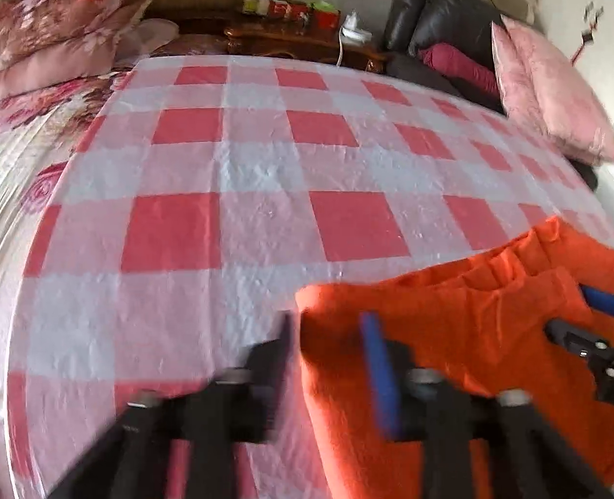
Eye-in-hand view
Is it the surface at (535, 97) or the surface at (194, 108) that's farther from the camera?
surface at (535, 97)
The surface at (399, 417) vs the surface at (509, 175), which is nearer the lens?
surface at (399, 417)
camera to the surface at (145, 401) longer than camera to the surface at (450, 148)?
nope
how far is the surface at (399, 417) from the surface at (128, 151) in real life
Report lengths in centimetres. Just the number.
22.8
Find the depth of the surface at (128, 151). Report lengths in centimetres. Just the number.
18.5
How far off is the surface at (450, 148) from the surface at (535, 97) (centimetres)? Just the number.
80.9
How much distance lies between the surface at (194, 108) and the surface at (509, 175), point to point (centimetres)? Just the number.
34.7
